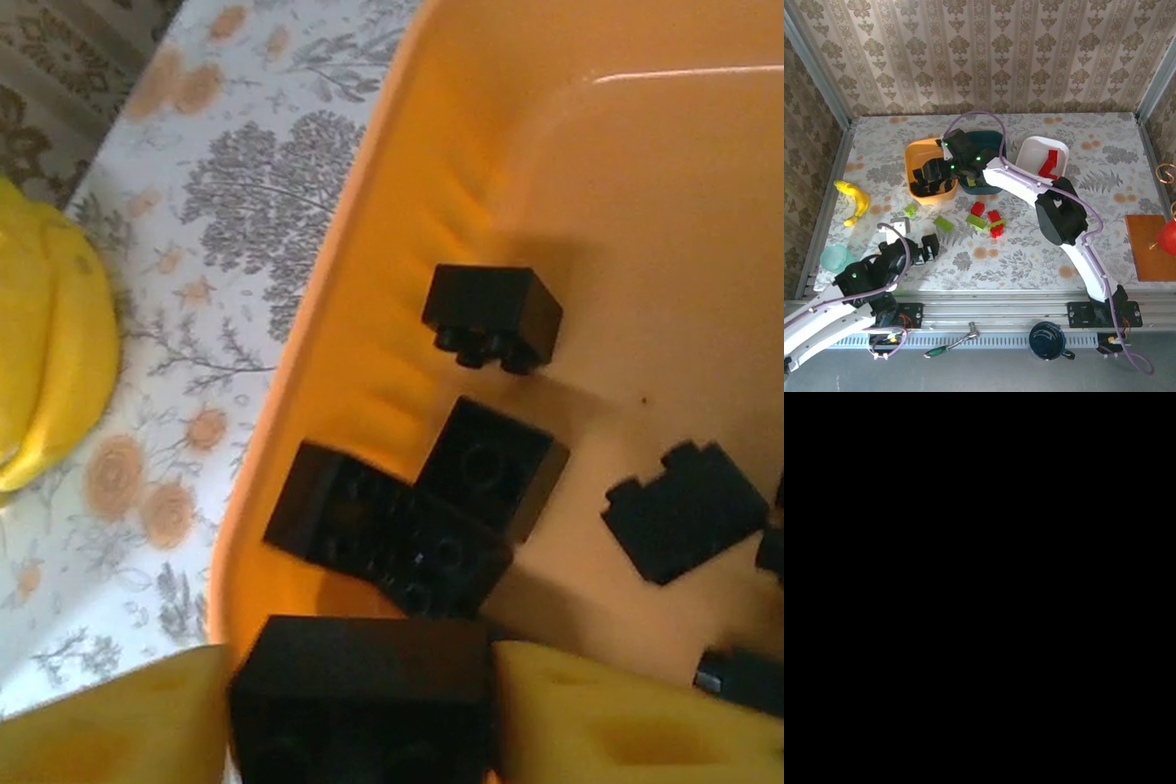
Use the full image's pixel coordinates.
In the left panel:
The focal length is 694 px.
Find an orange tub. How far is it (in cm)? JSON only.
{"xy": [320, 330], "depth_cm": 19.3}
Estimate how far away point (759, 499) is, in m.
0.151
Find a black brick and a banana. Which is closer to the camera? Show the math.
Black brick: pixel (352, 702), depth ≈ 8.1 cm
Banana: pixel (35, 346), depth ≈ 29.4 cm
Comparison: 8.1 < 29.4
Closer: black brick
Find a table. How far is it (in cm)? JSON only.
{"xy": [212, 189], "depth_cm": 32.9}
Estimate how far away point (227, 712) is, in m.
0.083
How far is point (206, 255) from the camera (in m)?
0.318
